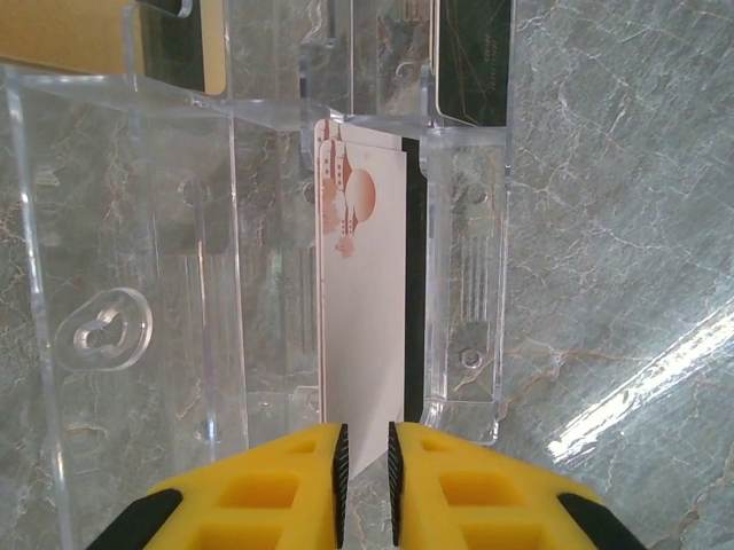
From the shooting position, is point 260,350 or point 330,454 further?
point 260,350

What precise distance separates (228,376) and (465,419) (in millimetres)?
98

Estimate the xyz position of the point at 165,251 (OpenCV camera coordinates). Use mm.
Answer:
(-80, -10, 184)

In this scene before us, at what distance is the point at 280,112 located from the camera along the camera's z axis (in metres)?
0.168

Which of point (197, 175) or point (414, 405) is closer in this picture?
point (414, 405)

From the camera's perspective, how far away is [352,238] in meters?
0.110

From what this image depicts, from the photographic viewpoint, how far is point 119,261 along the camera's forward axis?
18.8 cm

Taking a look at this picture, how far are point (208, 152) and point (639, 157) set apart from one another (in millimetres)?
157

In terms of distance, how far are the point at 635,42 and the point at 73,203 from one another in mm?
220

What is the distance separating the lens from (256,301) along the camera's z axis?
0.182 metres

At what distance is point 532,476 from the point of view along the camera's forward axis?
0.067m

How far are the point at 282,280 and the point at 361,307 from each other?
72 millimetres

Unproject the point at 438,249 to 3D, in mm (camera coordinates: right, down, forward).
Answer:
(29, -10, 167)

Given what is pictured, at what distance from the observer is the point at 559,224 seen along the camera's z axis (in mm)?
161

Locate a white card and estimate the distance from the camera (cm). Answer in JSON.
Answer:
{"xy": [361, 309], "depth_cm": 11.5}

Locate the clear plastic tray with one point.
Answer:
(172, 287)

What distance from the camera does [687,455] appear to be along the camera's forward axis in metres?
0.168

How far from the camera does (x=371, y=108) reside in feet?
0.537
